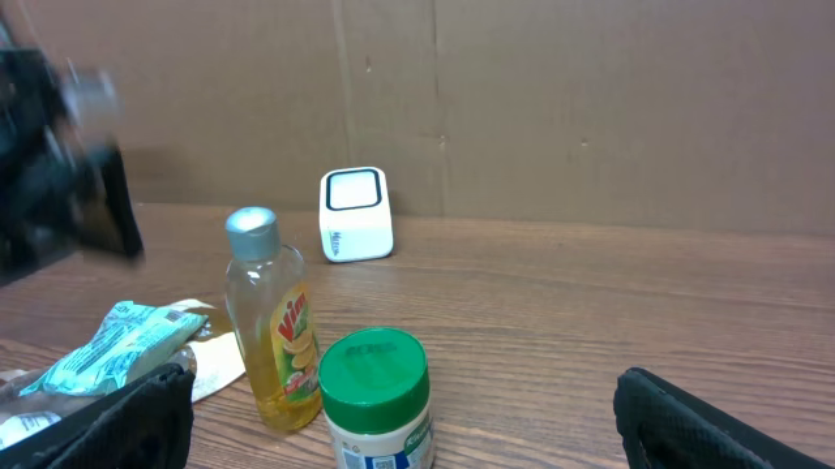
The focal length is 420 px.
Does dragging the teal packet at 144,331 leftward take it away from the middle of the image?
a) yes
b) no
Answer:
a)
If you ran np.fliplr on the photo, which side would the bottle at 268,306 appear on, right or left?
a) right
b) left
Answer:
a)
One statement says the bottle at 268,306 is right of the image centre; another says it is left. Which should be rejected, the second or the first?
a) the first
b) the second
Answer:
a)
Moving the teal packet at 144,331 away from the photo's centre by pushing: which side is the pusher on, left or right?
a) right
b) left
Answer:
a)
